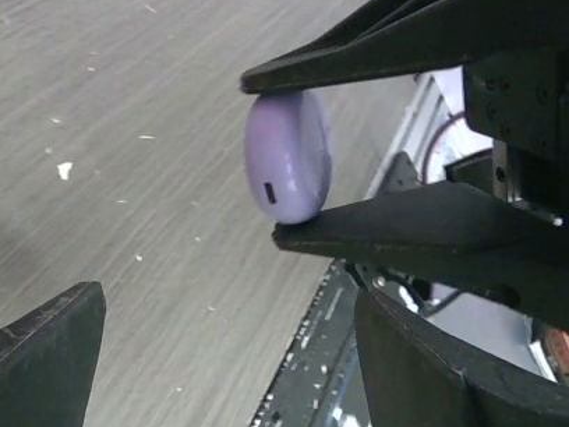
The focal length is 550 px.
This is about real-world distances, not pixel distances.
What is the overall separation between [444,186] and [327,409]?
0.249 metres

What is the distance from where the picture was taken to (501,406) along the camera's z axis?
2.86 inches

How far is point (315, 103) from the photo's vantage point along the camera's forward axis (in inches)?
7.24

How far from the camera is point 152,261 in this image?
0.309 m

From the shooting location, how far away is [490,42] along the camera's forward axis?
132mm

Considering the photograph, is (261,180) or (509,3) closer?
(509,3)

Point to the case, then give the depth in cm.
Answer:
[289,156], 17.1 cm

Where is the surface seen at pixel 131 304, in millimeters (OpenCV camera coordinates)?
(-83, 50, 290)

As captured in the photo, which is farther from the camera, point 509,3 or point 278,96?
point 278,96

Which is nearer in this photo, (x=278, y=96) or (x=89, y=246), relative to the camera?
(x=278, y=96)

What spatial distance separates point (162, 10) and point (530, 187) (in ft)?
0.894

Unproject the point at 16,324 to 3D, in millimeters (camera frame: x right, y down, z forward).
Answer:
(-54, 22, 104)

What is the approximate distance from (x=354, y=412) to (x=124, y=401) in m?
0.216

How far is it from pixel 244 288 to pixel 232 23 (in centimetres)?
21.0

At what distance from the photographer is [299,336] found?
0.400m

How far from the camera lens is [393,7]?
17.8 centimetres

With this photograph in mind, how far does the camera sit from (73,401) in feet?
0.384

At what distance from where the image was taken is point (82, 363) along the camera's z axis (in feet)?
0.409
